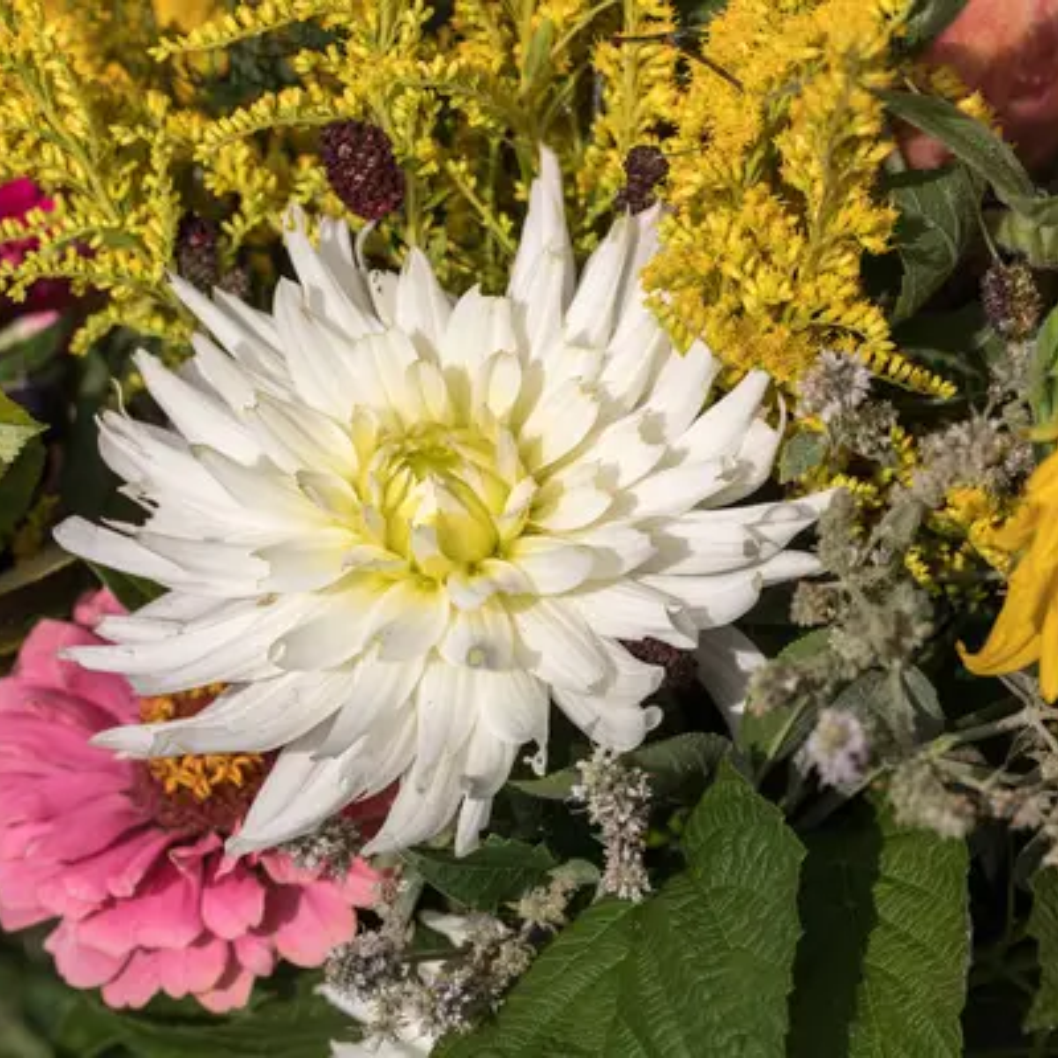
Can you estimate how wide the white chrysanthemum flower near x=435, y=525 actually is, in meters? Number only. 0.11
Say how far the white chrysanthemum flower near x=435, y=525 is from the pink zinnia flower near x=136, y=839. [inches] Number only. 4
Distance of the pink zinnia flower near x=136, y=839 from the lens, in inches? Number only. 19
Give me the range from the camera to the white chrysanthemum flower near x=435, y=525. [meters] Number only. 0.42
